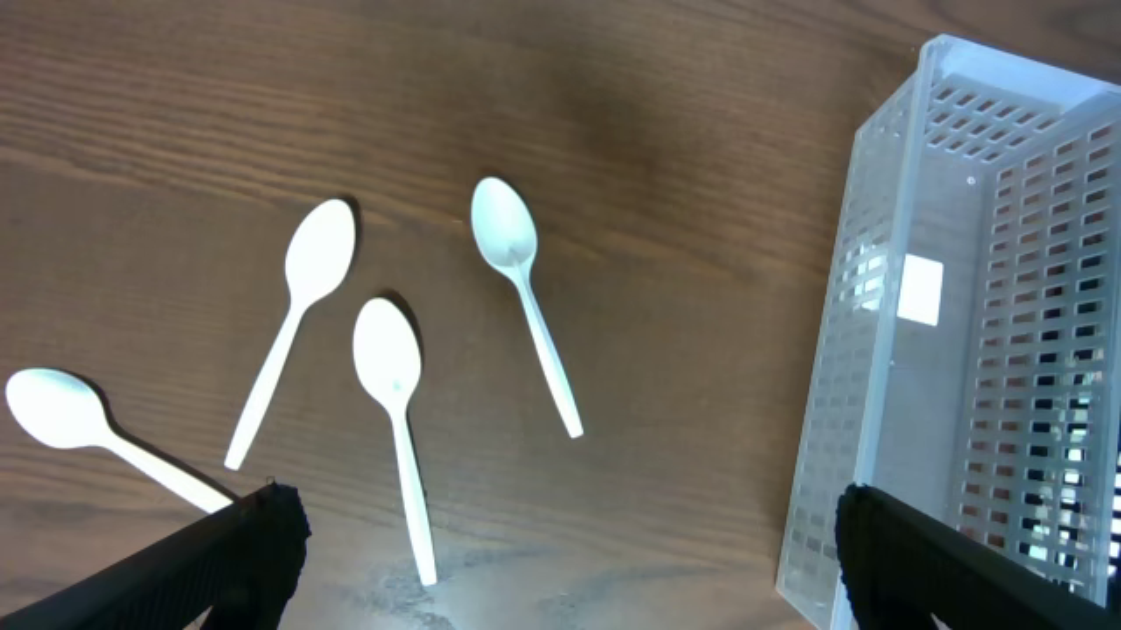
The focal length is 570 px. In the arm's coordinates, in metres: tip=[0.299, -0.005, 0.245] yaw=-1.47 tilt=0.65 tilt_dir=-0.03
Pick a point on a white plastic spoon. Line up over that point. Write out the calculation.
White plastic spoon: at (321, 247)
Where the gripper would land: (518, 452)
Error right in the picture ≈ -0.123 m
Error up in the picture ≈ 0.121 m
Picture right, in the arm's axes = (cos(yaw), sin(yaw)) = (cos(-1.47), sin(-1.47)) = (0.101, -0.995)
Picture up, in the arm's axes = (-sin(yaw), cos(yaw)) = (0.995, 0.101)
Move = error right × picture right + error up × picture up = -0.123 × (0.101, -0.995) + 0.121 × (0.995, 0.101) = (0.108, 0.135) m
Target = tip + move = (0.299, -0.005) + (0.108, 0.135) = (0.407, 0.130) m
Length of the move = √(0.108² + 0.135²) = 0.173 m
Lined up before the move (within 0.02 m)? 0.173 ≥ 0.02, so no
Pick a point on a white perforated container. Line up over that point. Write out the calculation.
White perforated container: at (964, 403)
Where the gripper would land: (518, 452)
Error right in the picture ≈ 0.294 m
Error up in the picture ≈ 0.033 m
Picture right, in the arm's axes = (cos(yaw), sin(yaw)) = (cos(-1.47), sin(-1.47)) = (0.101, -0.995)
Picture up, in the arm's axes = (-sin(yaw), cos(yaw)) = (0.995, 0.101)
Move = error right × picture right + error up × picture up = 0.294 × (0.101, -0.995) + 0.033 × (0.995, 0.101) = (0.063, -0.289) m
Target = tip + move = (0.299, -0.005) + (0.063, -0.289) = (0.362, -0.294) m
Length of the move = √(0.063² + (-0.289)²) = 0.296 m
Lined up before the move (within 0.02 m)? 0.296 ≥ 0.02, so no
